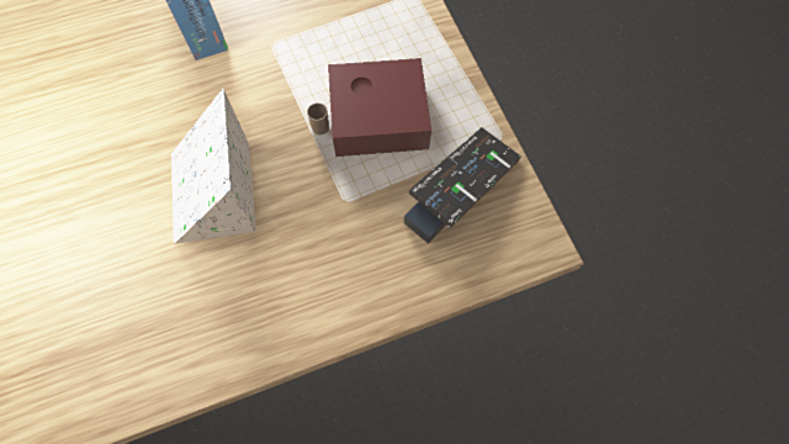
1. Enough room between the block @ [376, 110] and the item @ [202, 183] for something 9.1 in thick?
No.
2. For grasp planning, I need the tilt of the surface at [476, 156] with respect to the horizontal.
13°.
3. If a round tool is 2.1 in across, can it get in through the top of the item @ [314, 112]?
No.
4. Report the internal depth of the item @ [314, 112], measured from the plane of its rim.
1.5 in.
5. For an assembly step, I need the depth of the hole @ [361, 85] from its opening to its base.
0.2 in.
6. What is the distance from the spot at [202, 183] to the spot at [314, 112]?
8.0 in.
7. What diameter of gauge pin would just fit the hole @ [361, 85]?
1.3 in.
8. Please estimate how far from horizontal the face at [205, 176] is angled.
50°.
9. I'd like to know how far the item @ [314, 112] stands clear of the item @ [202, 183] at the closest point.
3.7 in.
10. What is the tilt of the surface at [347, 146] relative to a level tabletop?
90°.
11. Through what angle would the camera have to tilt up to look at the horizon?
68°.
